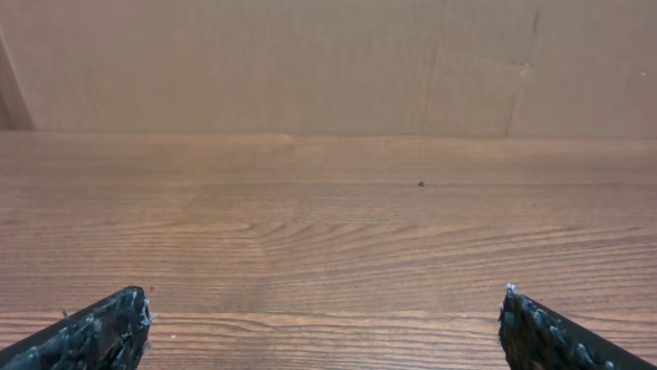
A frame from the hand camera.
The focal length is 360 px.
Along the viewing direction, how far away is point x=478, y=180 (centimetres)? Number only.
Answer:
49.4
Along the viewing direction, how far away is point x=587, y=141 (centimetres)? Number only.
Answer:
61.2
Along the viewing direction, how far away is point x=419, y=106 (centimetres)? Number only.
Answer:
60.4
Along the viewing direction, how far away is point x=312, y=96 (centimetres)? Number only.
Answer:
59.6
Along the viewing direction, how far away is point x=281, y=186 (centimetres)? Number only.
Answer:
47.4
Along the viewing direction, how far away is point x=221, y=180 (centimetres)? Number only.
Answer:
48.6
